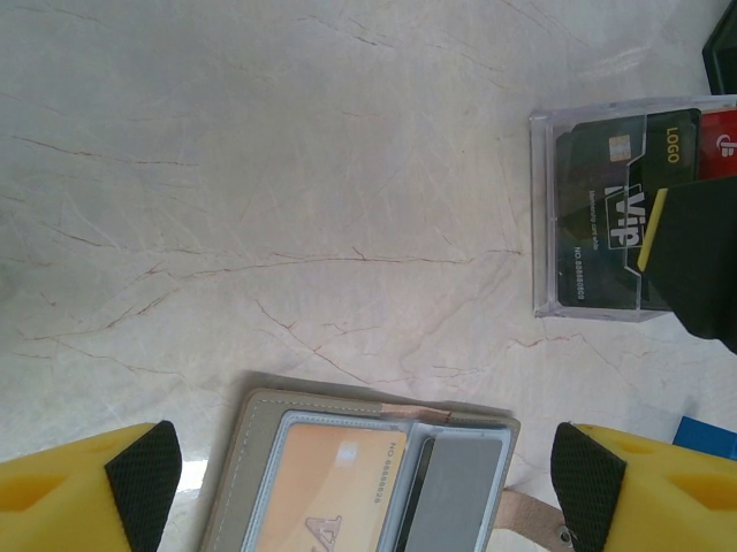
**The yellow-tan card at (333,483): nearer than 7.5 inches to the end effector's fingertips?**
yes

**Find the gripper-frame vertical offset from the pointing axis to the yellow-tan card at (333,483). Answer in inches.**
Move the gripper 2.8 inches down.

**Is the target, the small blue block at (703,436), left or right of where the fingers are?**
I'm going with right.

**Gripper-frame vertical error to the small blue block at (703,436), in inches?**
It's 8.2 inches down in the gripper's frame.

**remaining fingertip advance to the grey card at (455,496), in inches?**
2.9 inches in the pointing direction.

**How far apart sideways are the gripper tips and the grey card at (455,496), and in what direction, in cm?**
Best guess: 4.2 centimetres right.

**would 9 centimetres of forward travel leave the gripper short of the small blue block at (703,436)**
yes

